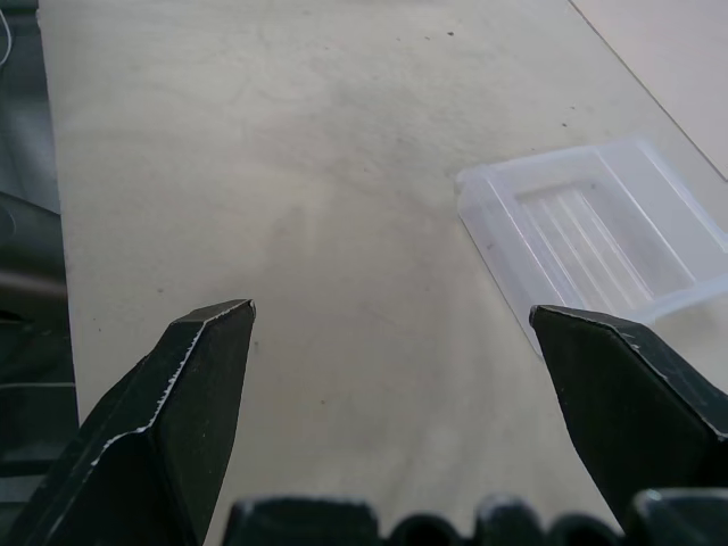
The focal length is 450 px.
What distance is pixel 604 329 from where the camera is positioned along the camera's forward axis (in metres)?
0.08

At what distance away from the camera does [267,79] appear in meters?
0.28

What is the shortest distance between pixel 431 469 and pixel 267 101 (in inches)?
8.69

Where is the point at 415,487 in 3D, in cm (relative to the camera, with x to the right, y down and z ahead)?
(2.3, 8.8, 18.0)

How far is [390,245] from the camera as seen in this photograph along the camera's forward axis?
0.24 metres

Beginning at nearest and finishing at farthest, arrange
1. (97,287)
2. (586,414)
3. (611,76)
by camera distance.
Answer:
(586,414)
(97,287)
(611,76)

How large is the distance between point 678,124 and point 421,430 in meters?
0.33

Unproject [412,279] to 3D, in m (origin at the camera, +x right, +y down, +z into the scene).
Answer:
(0.028, 0.005, 0.233)

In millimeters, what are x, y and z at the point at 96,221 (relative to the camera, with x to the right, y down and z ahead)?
(-120, -22, 203)

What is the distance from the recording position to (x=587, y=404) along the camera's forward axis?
0.08m

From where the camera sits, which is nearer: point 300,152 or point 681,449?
point 681,449

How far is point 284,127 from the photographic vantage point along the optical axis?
0.866 feet

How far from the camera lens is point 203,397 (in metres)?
0.07

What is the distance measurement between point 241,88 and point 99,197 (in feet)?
0.36

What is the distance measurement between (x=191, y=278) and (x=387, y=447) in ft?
0.37

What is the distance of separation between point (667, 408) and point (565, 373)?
0.092ft

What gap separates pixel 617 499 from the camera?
75 millimetres

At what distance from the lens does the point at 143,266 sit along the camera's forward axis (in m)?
0.20

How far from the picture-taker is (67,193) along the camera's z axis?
20.6 cm

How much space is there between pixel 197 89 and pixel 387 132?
11.6 cm

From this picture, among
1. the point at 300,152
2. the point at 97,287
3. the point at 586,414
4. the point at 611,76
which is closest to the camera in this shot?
the point at 586,414

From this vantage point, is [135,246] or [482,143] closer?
[135,246]
